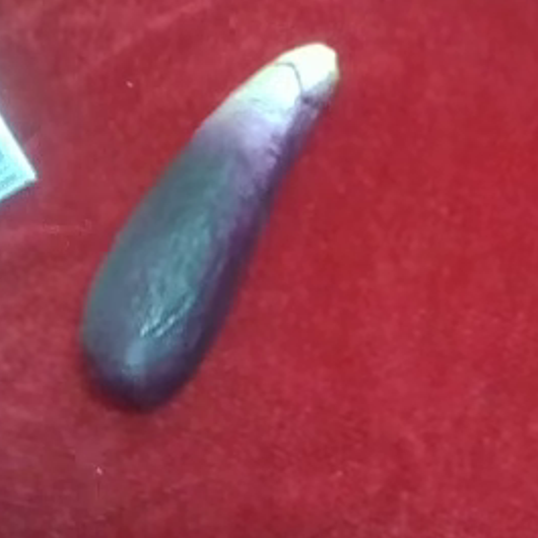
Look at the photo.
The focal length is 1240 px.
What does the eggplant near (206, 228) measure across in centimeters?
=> 4 centimeters
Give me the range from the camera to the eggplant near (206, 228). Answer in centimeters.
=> About 40 centimeters.
